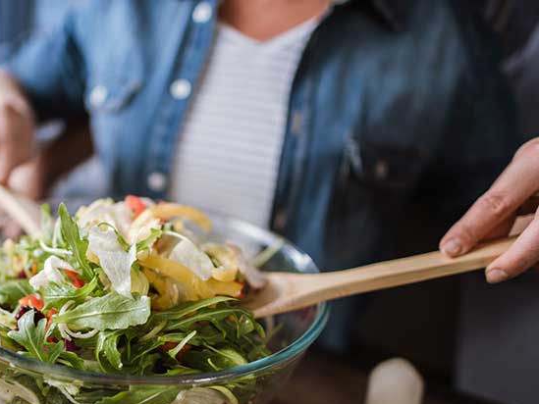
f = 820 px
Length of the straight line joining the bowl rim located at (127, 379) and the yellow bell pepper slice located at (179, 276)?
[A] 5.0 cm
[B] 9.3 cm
[B]
